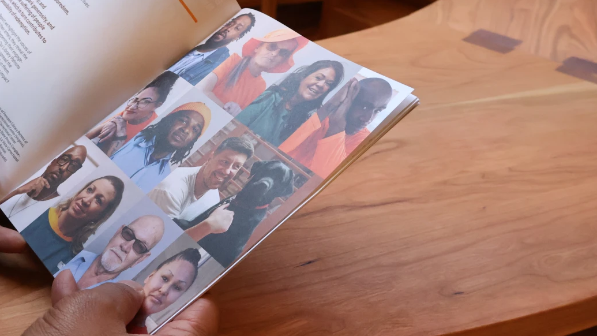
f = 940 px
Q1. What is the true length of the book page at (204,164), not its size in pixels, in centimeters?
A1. About 22 cm

